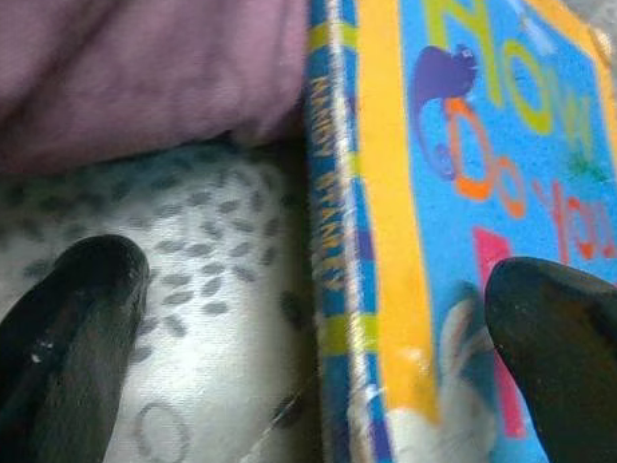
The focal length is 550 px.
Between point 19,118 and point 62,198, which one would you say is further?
point 62,198

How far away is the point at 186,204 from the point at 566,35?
17.8cm

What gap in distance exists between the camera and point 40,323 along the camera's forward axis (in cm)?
6.6

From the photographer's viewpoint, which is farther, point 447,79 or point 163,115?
point 447,79

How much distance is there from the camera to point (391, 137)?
0.112m

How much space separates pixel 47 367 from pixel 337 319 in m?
0.045

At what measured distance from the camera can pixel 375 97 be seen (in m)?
0.111

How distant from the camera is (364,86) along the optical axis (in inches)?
4.30

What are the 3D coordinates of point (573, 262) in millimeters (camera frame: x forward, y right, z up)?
(164, 79, -9)

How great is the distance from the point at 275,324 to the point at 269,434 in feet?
0.073

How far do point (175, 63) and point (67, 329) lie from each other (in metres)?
0.043

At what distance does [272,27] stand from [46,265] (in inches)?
2.30

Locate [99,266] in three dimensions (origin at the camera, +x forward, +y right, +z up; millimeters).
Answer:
(80, -31, -5)

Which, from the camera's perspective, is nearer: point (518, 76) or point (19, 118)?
point (19, 118)

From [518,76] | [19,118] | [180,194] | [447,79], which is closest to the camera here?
[19,118]

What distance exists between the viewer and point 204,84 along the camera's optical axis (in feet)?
0.290

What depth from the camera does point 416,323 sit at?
0.331 feet

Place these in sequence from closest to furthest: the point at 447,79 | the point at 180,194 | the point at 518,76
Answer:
1. the point at 180,194
2. the point at 447,79
3. the point at 518,76

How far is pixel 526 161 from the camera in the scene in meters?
0.159

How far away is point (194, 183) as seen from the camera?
0.116 meters

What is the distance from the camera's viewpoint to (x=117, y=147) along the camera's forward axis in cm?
8.5

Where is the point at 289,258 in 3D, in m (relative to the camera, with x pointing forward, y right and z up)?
(0.124, -0.004, -0.006)

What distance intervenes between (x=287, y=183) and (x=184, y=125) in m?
0.043
